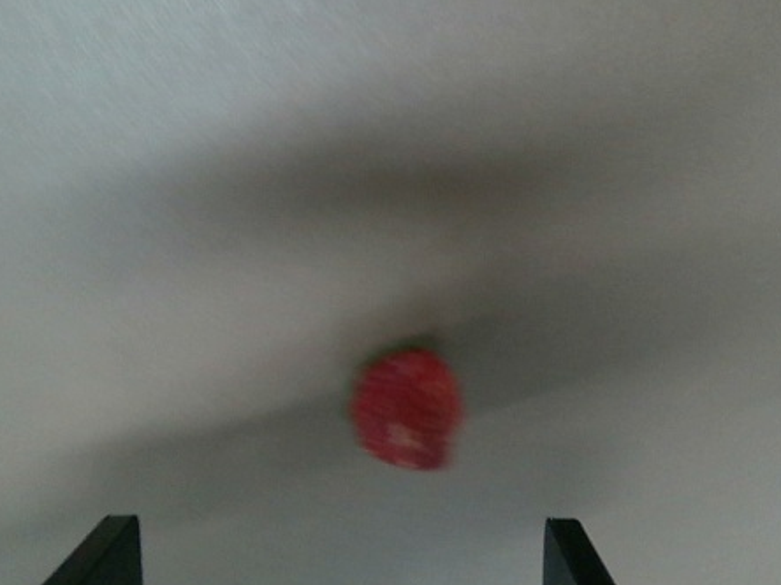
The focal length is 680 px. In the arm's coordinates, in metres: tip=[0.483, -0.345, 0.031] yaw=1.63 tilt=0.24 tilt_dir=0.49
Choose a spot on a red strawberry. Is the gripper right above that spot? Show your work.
Red strawberry: pixel (407, 408)
Spot straight below the gripper: (338, 453)
Error right in the picture ≈ 0.017 m
Error up in the picture ≈ 0.025 m
Picture right, in the arm's axes = (cos(yaw), sin(yaw)) = (cos(1.63), sin(1.63)) = (-0.059, 0.998)
Picture up, in the arm's axes = (-sin(yaw), cos(yaw)) = (-0.998, -0.059)
Move = error right * picture right + error up * picture up = 0.017 * (-0.059, 0.998) + 0.025 * (-0.998, -0.059) = (-0.026, 0.015) m
New position = tip + move = (0.483, -0.345) + (-0.026, 0.015) = (0.457, -0.330) m
Distance to move = sqrt((-0.026)^2 + 0.015^2) = 0.030 m
Lined up (within 0.02 m)? 0.030 >= 0.02, so no
